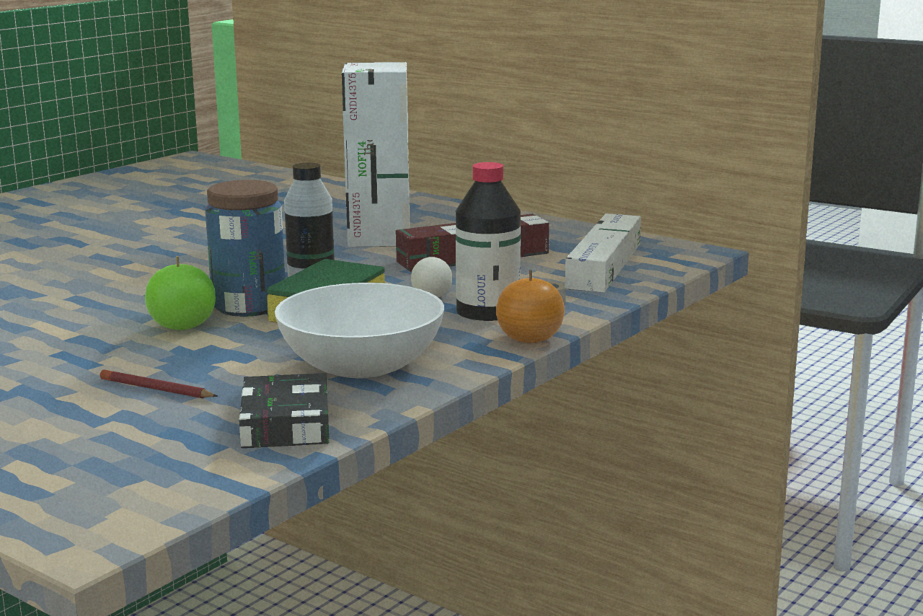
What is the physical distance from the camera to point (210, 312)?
1294 millimetres

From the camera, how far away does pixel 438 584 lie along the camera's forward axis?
7.161 ft

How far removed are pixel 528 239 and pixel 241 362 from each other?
433 millimetres

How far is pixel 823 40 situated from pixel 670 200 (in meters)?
0.888

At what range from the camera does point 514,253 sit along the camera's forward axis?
130.9cm

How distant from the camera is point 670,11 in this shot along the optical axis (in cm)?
165.7

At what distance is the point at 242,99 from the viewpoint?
2168 millimetres

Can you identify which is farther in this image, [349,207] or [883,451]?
[883,451]

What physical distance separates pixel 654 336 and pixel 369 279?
0.576 meters

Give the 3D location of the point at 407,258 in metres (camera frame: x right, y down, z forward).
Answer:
(-0.059, -0.055, 1.474)

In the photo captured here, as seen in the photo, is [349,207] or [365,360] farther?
[349,207]

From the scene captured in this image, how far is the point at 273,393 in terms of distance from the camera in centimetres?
107.7

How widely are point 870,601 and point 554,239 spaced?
3.276 ft

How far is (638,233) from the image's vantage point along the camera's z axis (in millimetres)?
1556

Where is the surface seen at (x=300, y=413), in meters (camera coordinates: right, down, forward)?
(-0.125, 0.082, 1.037)

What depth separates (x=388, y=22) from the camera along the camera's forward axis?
193.9 centimetres

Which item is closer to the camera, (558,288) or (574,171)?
(558,288)
